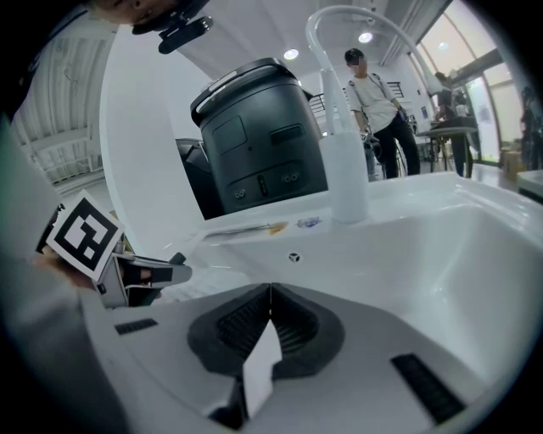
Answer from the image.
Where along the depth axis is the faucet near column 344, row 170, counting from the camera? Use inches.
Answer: 5.4
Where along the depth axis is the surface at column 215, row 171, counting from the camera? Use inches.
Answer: 22.1
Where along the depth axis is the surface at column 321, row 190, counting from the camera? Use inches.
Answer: 18.0
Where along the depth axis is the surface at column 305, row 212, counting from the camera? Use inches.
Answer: 9.2
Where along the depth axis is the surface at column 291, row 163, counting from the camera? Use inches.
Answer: 17.5
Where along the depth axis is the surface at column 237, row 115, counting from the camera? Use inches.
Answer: 16.5
